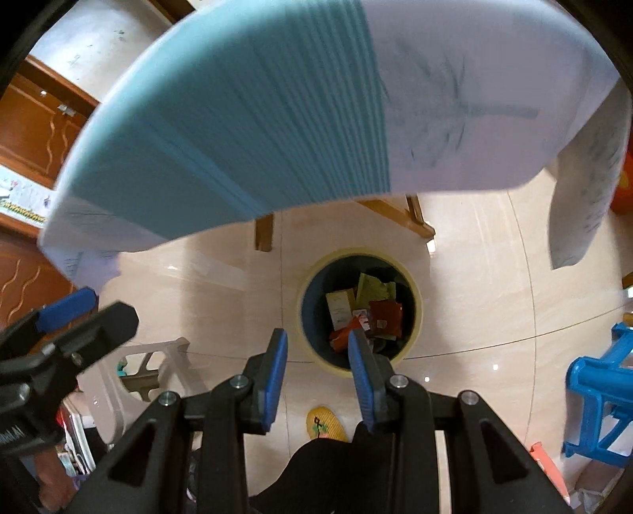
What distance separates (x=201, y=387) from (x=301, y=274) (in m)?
0.551

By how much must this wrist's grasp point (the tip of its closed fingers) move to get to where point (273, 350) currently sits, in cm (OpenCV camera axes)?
(-2.0, -0.3, -3.0)

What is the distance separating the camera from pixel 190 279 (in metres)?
0.877

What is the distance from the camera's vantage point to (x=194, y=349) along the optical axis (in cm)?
81.1

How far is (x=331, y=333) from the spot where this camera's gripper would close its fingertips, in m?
0.427

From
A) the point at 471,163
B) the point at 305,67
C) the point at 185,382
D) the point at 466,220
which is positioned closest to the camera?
the point at 305,67

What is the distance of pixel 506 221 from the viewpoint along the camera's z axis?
549mm

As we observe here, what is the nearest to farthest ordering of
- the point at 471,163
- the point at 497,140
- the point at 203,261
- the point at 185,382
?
the point at 497,140 → the point at 471,163 → the point at 185,382 → the point at 203,261

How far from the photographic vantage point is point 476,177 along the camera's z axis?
129 mm

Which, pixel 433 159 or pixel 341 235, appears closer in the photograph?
pixel 433 159

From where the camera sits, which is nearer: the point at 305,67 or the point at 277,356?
the point at 305,67

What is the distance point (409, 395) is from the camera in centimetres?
6.8

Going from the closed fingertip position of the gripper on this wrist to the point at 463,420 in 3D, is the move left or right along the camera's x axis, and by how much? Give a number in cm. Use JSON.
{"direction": "right", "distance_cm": 4.5}

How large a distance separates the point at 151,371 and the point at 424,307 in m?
1.107

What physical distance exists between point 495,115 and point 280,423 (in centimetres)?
83.0

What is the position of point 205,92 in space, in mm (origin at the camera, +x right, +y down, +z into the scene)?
(-47, -76, 73)

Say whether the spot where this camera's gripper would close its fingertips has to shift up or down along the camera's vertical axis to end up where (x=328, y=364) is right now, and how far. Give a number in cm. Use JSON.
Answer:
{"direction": "down", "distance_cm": 13.2}

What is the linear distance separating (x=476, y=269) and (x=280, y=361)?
2.136ft

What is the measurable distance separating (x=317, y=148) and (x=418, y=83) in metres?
0.063

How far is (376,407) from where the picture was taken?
68 mm

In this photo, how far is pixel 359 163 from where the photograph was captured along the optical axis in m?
0.128

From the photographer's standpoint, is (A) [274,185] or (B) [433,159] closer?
(B) [433,159]

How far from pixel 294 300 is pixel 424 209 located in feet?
1.554

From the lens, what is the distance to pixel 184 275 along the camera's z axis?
0.891m

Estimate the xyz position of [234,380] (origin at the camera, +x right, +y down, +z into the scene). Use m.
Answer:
(-0.031, 0.040, 0.079)

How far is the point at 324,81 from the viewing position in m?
0.075

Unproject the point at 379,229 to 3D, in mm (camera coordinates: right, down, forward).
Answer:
(178, -123, 674)
